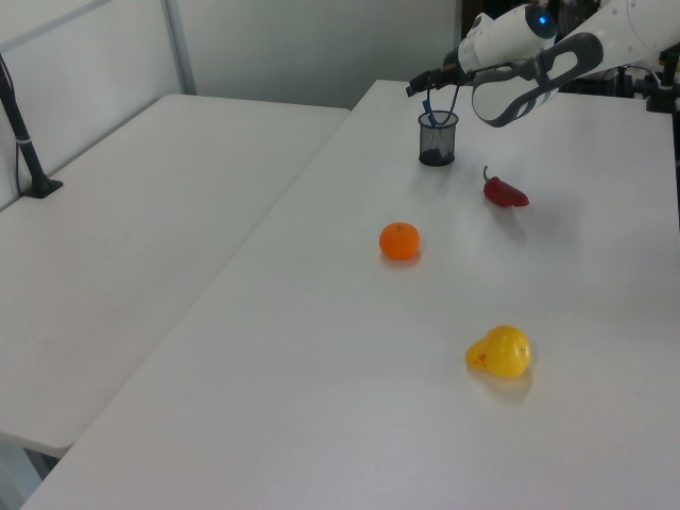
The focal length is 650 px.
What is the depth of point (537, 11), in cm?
113.8
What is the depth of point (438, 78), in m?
1.336
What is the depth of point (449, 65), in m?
1.300
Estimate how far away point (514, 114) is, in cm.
113.6
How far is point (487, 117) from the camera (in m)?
1.161
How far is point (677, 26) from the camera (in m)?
0.926
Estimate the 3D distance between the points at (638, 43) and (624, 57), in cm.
3.3
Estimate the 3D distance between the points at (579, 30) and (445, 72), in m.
0.343
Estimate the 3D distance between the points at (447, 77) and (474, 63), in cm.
8.7
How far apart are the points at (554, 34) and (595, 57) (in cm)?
16.8
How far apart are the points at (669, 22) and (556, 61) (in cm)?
16.8
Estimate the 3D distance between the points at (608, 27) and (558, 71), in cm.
9.5
